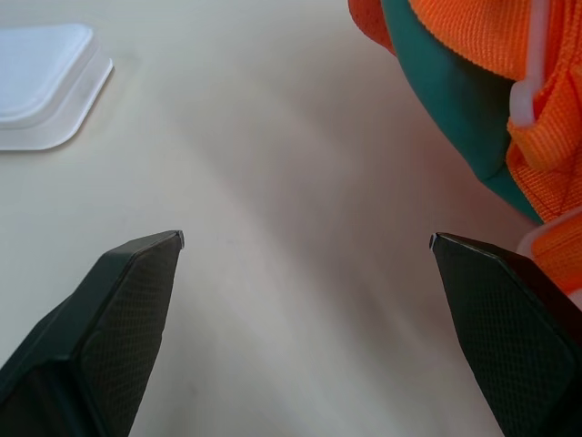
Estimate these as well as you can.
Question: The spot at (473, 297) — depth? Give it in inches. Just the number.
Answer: 3.1

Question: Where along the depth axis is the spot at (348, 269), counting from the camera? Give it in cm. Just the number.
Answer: 14.1

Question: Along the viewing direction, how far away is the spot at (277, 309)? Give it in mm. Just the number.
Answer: 136

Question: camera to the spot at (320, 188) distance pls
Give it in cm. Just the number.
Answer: 16.5

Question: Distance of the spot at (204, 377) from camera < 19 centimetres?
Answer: yes

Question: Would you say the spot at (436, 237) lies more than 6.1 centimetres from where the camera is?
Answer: yes

